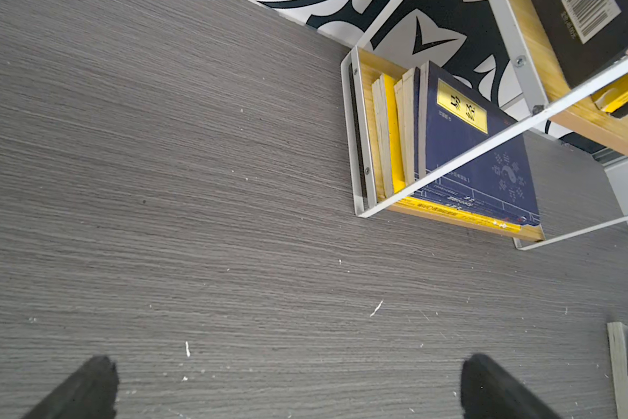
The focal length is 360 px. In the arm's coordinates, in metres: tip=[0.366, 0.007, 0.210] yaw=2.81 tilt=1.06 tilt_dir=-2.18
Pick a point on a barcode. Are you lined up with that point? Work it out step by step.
Barcode: pixel (590, 5)
Going straight down, the gripper lands at: (155, 393)
Offset right in the picture ~ 0.211 m
Offset up in the picture ~ 0.210 m
Picture right, in the arm's axes = (cos(yaw), sin(yaw)) = (cos(2.81), sin(2.81)) = (-0.946, 0.326)
Picture up, in the arm's axes = (-sin(yaw), cos(yaw)) = (-0.326, -0.946)
Move = offset right * picture right + offset up * picture up = 0.211 * (-0.946, 0.326) + 0.210 * (-0.326, -0.946) = (-0.268, -0.130) m
New position = tip + move = (0.366, 0.007) + (-0.268, -0.130) = (0.098, -0.123) m
Distance to move = sqrt((-0.268)**2 + (-0.130)**2) = 0.298 m
Lined up (within 0.02 m)? 0.298 >= 0.02, so no
